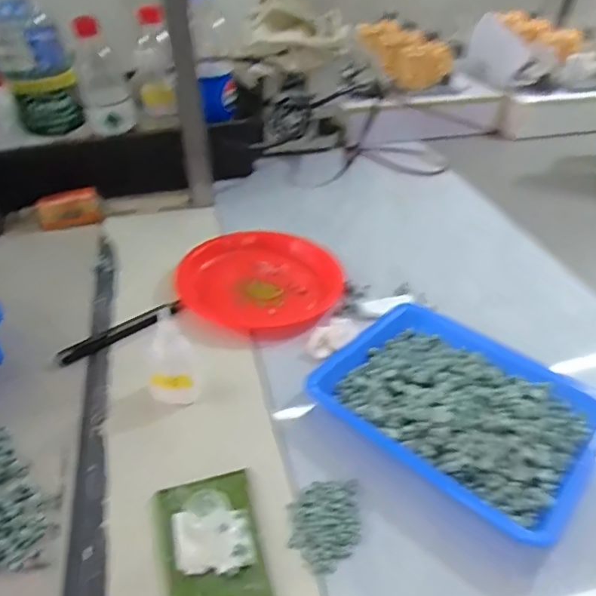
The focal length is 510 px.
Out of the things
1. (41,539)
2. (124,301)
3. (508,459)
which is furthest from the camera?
(124,301)

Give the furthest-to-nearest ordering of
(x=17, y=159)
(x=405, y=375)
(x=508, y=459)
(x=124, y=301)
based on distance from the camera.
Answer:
(x=17, y=159) → (x=124, y=301) → (x=405, y=375) → (x=508, y=459)

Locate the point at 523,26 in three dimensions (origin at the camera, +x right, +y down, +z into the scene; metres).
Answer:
(0.488, -0.585, 1.120)

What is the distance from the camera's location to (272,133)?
0.88m

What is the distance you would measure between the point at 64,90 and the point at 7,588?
0.58m

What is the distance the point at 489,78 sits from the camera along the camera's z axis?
102.8 cm

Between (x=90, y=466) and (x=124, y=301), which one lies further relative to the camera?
(x=124, y=301)

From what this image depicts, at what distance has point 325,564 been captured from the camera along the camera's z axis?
33.8 centimetres

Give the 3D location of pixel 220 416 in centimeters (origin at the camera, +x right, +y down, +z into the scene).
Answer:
(-6.8, 10.4, 45.0)

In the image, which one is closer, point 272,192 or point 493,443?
point 493,443

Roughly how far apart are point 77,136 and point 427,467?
60.3cm

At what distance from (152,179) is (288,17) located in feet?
1.16

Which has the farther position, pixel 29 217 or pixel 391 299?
pixel 29 217

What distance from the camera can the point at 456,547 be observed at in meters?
0.35

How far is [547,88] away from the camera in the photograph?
1.00 metres

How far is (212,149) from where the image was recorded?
2.337ft

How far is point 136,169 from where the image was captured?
29.57 inches

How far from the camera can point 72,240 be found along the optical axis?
0.68 m

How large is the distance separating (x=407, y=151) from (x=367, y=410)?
57.9 cm

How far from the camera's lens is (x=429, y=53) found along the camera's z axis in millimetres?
912

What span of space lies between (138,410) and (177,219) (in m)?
0.34

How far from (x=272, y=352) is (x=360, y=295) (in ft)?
0.42

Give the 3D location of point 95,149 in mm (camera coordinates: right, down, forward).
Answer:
(-272, -199, 696)
